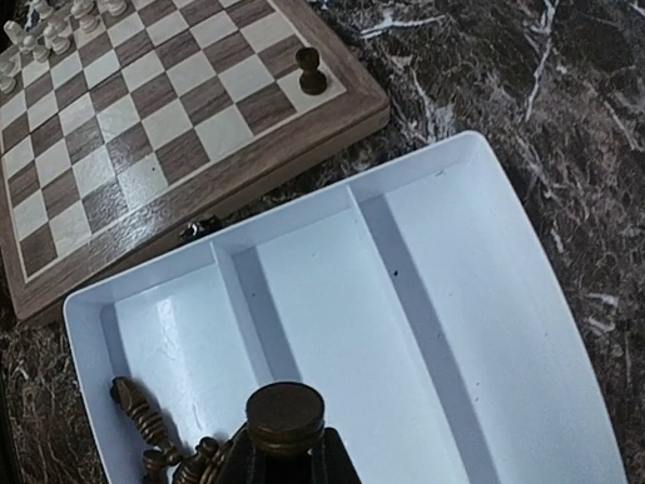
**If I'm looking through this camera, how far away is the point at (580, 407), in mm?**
209 millimetres

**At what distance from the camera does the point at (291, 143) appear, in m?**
0.250 metres

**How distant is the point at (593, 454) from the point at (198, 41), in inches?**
15.0 inches

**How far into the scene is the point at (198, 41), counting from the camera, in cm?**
28.1 centimetres

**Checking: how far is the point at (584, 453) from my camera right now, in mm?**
202 millimetres

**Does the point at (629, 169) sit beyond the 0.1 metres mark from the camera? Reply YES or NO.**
YES

